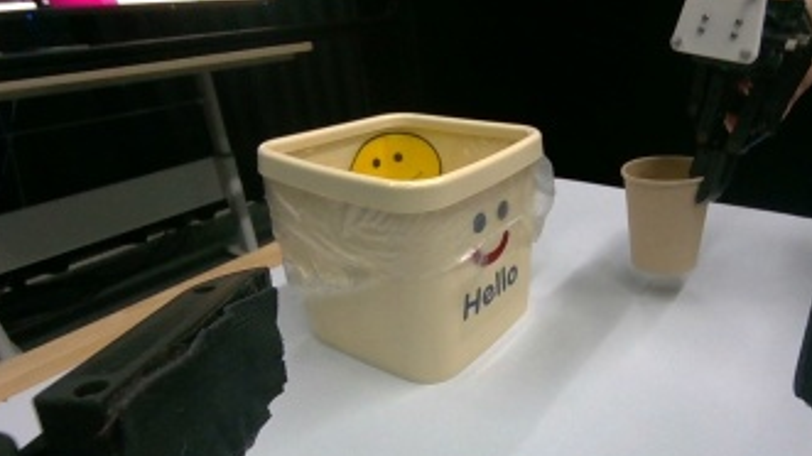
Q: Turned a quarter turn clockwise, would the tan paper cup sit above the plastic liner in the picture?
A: No.
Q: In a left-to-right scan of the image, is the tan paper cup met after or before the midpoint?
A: After.
